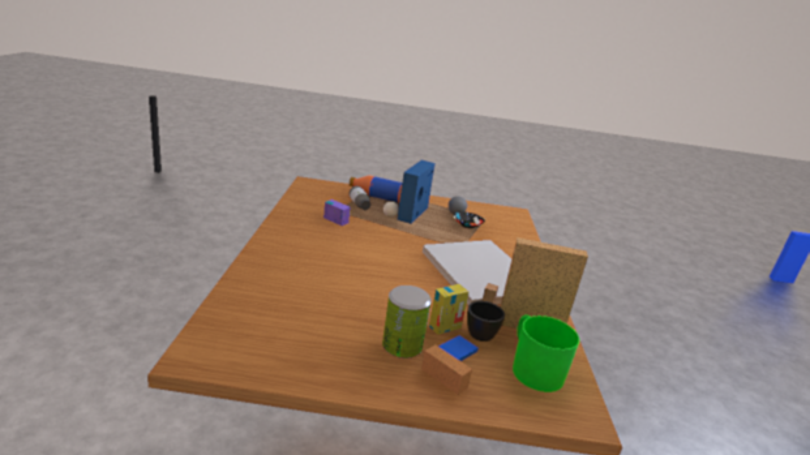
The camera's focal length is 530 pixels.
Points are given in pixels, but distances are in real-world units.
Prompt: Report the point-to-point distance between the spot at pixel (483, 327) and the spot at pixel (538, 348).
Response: 5.2 inches.

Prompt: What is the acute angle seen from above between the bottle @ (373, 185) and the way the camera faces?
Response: 77°.

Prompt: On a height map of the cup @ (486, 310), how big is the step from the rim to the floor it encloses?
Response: 1.9 inches.

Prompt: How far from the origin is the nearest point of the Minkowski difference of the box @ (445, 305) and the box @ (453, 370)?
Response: 3.4 inches.

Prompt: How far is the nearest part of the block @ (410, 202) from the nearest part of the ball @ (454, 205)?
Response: 2.2 inches.

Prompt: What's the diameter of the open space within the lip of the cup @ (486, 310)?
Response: 2.5 inches.

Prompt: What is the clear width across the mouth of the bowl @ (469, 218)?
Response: 3.4 inches.

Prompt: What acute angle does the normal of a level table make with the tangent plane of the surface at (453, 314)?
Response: 0°.

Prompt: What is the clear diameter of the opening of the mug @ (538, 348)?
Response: 3.6 inches.

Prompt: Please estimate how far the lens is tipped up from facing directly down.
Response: 66°.

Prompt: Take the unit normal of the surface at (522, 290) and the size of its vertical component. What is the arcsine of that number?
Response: 0°.

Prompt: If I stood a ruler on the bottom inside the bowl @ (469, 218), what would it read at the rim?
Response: 0.7 inches.

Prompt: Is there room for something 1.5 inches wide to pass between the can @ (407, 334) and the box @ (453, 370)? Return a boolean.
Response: False

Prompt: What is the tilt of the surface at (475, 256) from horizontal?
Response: 0°.

